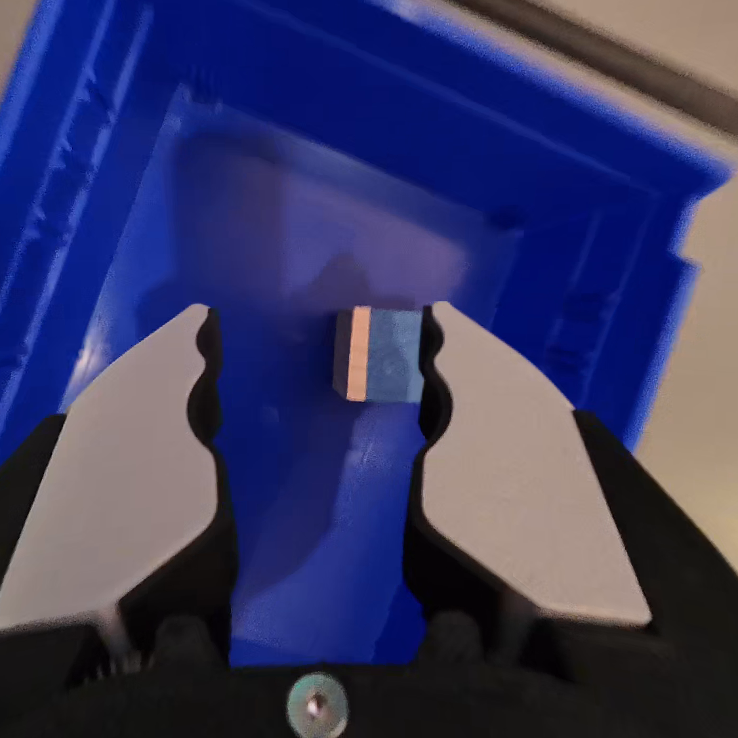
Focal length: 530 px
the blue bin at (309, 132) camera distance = 0.236 m
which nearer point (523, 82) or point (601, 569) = Point (601, 569)
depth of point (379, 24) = 0.158 m
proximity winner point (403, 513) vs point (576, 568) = Point (576, 568)
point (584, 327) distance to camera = 0.218 m
